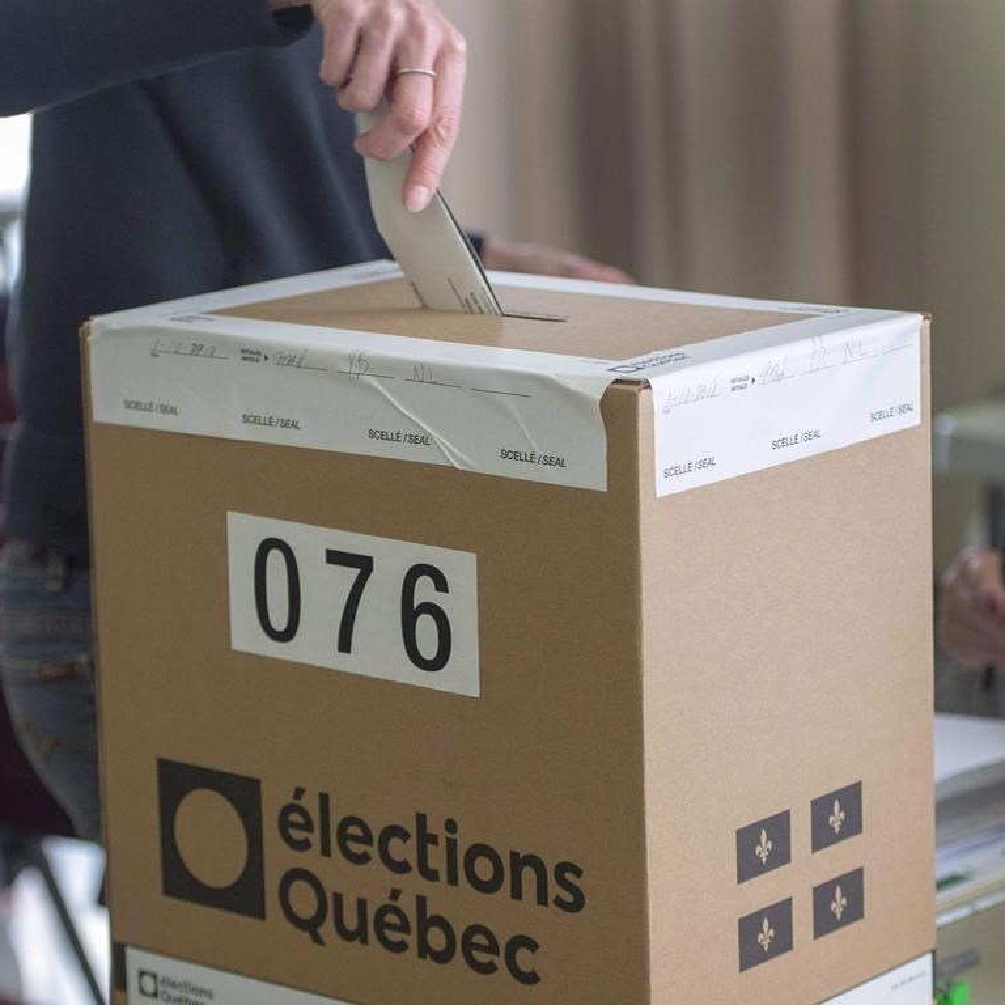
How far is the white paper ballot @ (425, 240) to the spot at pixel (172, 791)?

Estimated: 0.28 metres.

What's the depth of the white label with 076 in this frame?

1.35 metres from the camera.

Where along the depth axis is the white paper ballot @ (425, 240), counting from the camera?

Its depth is about 1.44 metres.

